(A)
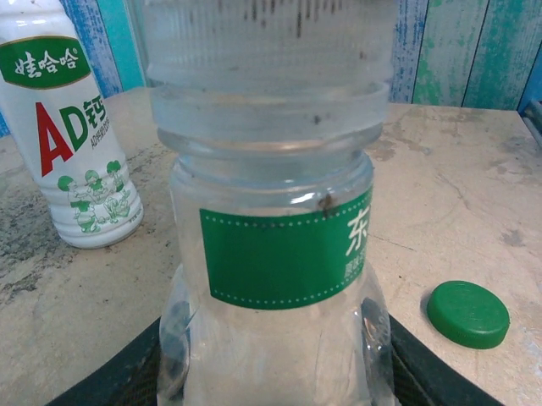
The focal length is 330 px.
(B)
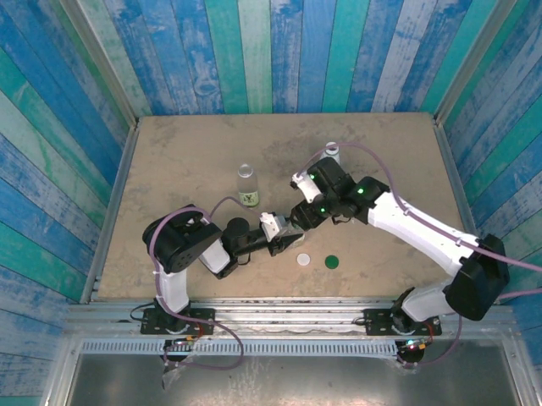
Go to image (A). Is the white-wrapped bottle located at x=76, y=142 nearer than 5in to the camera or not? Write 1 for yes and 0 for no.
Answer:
0
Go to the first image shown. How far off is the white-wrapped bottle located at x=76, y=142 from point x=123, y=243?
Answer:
3.4in.
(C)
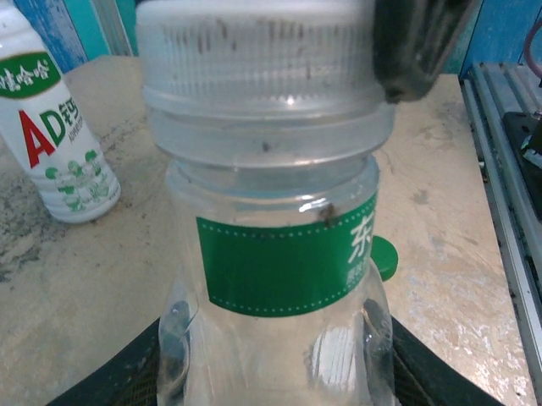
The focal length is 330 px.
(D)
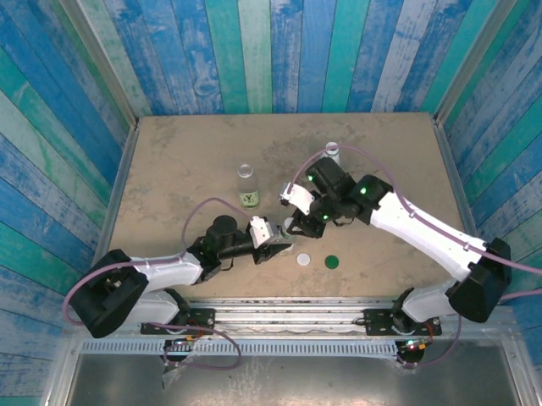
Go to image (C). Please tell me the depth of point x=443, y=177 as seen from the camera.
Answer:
13.1in.
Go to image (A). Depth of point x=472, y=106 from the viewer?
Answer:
21.8in.
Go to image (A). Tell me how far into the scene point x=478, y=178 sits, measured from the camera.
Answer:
12.8in.
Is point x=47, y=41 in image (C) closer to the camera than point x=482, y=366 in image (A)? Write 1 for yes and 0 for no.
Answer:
0
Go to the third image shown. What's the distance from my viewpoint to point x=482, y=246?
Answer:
10.4in.
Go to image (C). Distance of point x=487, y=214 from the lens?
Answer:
11.4in.
